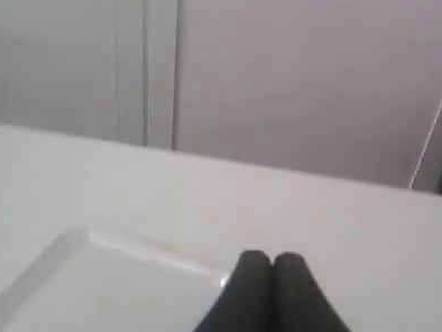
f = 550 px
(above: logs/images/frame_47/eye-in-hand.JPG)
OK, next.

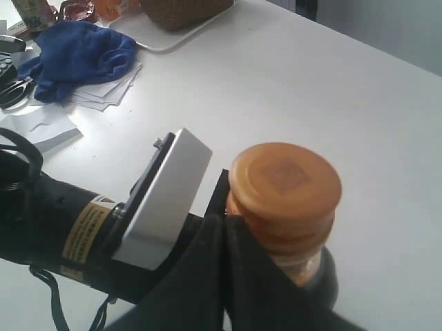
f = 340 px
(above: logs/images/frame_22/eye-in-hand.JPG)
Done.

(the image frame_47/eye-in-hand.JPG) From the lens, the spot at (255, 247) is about five hundred ninety-eight millimetres away.
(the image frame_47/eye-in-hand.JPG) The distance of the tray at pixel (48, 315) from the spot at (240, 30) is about six hundred fifty-six millimetres.
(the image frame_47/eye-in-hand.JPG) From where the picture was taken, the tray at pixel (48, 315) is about five hundred eleven millimetres away.
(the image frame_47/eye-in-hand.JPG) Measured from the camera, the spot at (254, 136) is one thousand one hundred fifty millimetres away.
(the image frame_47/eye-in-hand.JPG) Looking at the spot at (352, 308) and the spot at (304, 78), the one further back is the spot at (304, 78).
